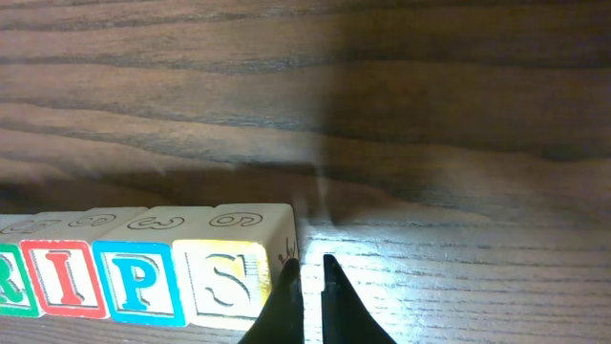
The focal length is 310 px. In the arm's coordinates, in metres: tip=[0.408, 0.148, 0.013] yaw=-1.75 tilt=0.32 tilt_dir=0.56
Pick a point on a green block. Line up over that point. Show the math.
Green block: at (17, 299)
Spot straight below the gripper: (314, 254)
Gap right in the picture ≈ -0.104 m
Gap up in the picture ≈ -0.015 m
Picture right, in the arm's axes = (cos(yaw), sin(yaw)) = (cos(-1.75), sin(-1.75)) = (-0.178, -0.984)
Picture up, in the arm's axes = (-sin(yaw), cos(yaw)) = (0.984, -0.178)
Move = gap right * picture right + gap up * picture up = -0.104 * (-0.178, -0.984) + (-0.015) * (0.984, -0.178) = (0.004, 0.105) m
New position = tip + move = (0.408, 0.148) + (0.004, 0.105) = (0.412, 0.253) m
Length of the move = sqrt(0.004^2 + 0.105^2) = 0.105 m
Already lined up (within 0.02 m)? 0.105 >= 0.02, so no
